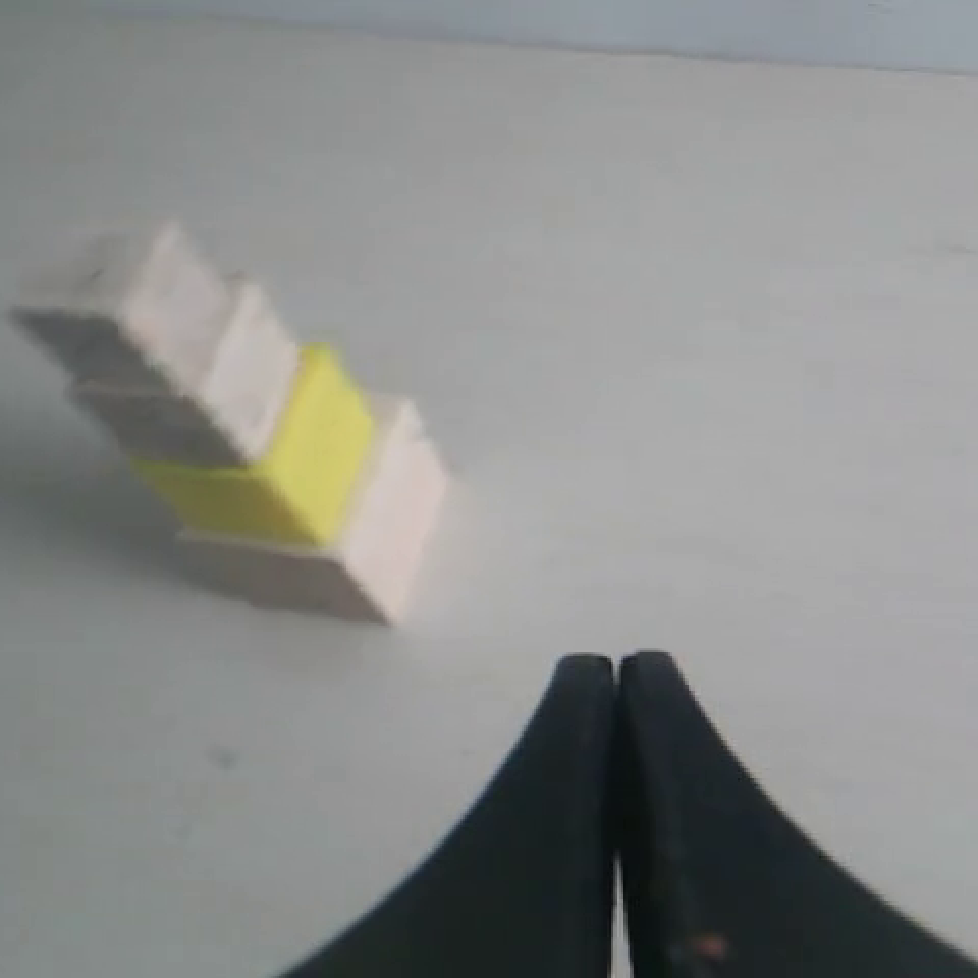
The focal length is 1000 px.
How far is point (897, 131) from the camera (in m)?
0.60
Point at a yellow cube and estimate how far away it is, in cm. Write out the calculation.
Location: (288, 498)
Opposite edges: (192, 526), (369, 410)
Apparent span = √((369 - 192)² + (526 - 410)²) = 212 px
True span ≈ 8.7 cm
Depth = focal length · true span / apparent span = 1000 · 8.7 / 212 = 41.0 cm
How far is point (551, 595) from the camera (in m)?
0.48
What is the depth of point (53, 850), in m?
0.46
